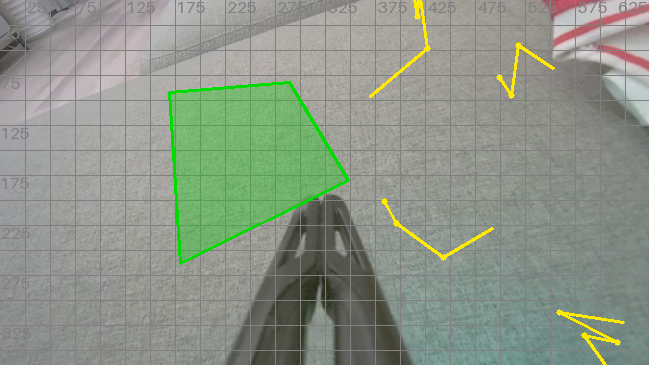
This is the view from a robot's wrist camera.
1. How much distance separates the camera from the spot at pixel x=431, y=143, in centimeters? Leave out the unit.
17.6
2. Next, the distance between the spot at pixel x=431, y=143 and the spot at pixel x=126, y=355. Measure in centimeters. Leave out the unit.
15.4
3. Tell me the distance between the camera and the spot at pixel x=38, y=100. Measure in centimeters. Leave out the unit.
165.7
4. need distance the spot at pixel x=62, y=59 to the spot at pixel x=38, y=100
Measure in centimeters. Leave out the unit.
53.9
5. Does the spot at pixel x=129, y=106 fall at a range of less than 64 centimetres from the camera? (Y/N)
Y
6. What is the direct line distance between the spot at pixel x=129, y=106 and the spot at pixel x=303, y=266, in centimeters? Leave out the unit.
28.4
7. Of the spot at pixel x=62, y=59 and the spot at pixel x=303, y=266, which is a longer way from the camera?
spot at pixel x=62, y=59
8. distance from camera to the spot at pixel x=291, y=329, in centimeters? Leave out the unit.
6.9
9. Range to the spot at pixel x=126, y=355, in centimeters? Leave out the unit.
14.5
